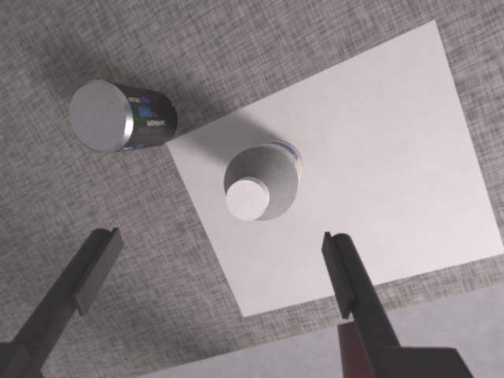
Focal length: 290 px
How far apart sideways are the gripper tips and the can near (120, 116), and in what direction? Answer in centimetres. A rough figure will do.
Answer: It's 12 centimetres to the left.
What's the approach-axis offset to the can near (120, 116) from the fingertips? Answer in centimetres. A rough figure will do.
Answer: Around 18 centimetres to go.
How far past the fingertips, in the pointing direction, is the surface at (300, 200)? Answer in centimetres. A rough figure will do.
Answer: About 22 centimetres along the axis.
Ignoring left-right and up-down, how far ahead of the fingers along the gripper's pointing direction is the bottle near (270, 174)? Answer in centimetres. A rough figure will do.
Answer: About 10 centimetres, forward only.
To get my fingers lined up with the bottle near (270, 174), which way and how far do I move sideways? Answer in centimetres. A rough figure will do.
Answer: That's 3 centimetres to the right.
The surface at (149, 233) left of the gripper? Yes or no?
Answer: yes
